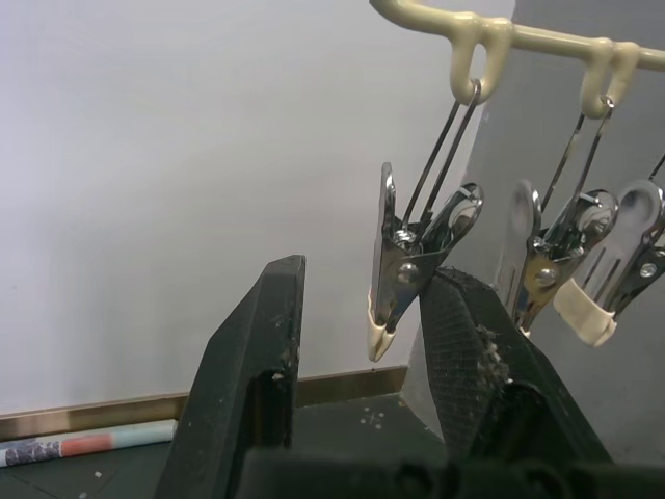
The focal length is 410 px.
Q: Let me know the depth of the surface at (615, 78).
A: Approximately 12.6 centimetres
Q: Is the surface at (560, 404) or the surface at (20, 482) the nearer one?
A: The surface at (560, 404)
Q: Which object, the surface at (205, 376) or the surface at (609, 101), has more distance to the camera?
A: The surface at (609, 101)
